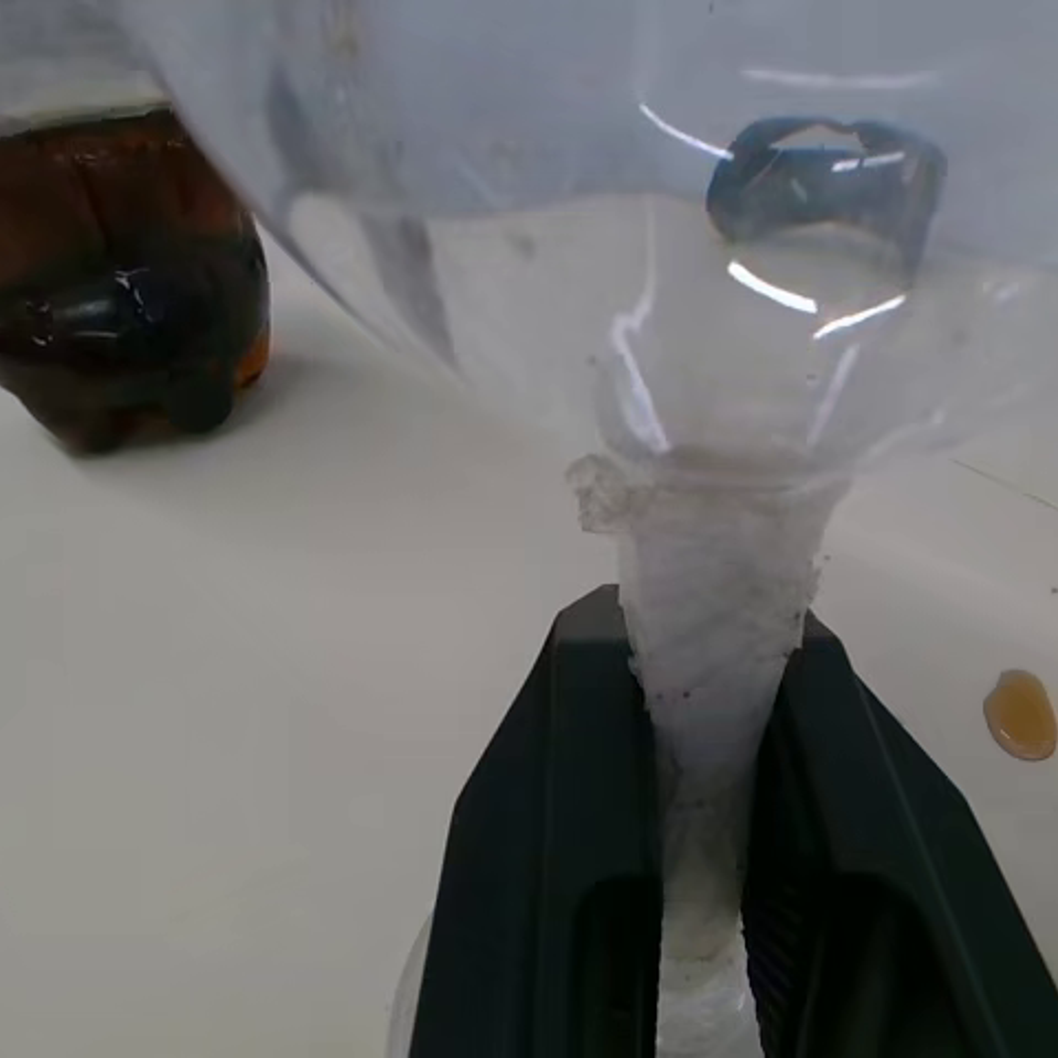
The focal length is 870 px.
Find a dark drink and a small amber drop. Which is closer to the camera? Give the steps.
Dark drink: at (82, 252), depth ≈ 17.9 cm
Small amber drop: at (1019, 710), depth ≈ 15.4 cm
Compare the depths: 15.4 < 17.9
Answer: small amber drop
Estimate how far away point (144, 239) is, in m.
0.184
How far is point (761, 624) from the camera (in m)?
0.066
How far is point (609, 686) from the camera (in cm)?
7.0
